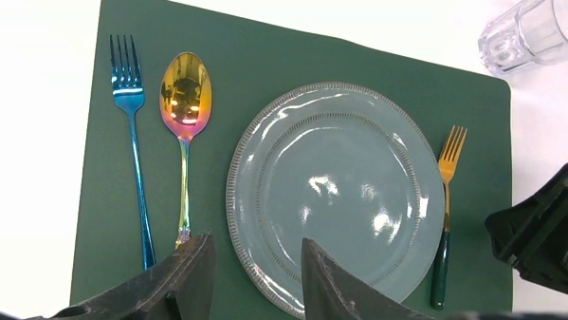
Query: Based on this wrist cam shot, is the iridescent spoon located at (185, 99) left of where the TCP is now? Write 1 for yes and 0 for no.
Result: 1
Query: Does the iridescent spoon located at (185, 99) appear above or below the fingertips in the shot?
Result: above
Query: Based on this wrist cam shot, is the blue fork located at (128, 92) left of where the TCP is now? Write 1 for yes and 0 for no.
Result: 1
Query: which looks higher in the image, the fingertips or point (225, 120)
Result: point (225, 120)
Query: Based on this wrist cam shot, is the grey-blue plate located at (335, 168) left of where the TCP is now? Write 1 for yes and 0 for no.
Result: 0
